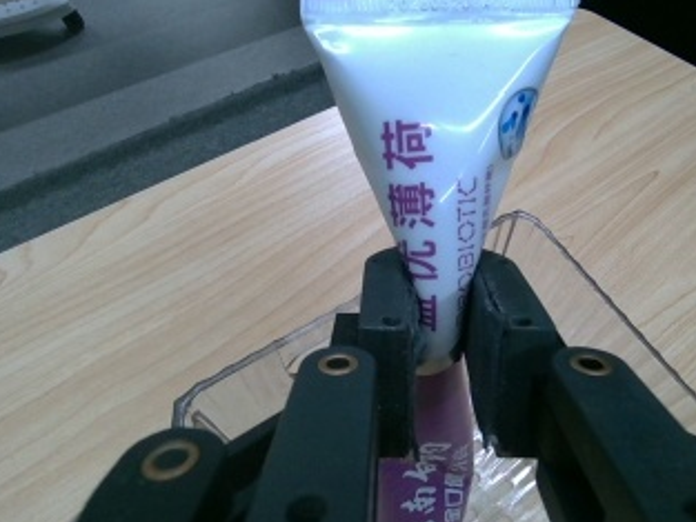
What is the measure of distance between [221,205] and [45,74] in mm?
1417

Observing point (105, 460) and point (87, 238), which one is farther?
point (87, 238)

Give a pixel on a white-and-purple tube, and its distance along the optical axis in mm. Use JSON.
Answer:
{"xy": [432, 163], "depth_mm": 77}

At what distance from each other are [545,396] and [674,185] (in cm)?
29.8

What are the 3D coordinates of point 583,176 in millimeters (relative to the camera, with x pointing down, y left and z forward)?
(-56, -155, 305)

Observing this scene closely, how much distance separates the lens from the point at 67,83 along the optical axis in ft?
4.504

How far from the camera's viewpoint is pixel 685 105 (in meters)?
0.346

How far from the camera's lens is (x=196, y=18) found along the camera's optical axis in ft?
5.114

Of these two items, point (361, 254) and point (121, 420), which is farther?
point (361, 254)

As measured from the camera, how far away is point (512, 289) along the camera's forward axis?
8.5cm

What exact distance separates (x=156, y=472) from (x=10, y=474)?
0.684 feet

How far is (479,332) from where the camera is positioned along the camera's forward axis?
0.086 meters

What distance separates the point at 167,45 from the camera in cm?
147.2

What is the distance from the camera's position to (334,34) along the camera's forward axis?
72 mm

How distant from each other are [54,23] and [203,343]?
169.5cm

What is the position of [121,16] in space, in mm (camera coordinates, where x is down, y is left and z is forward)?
(-767, 705, 1567)

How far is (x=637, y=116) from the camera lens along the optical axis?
0.339 metres

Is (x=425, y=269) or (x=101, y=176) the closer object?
(x=425, y=269)
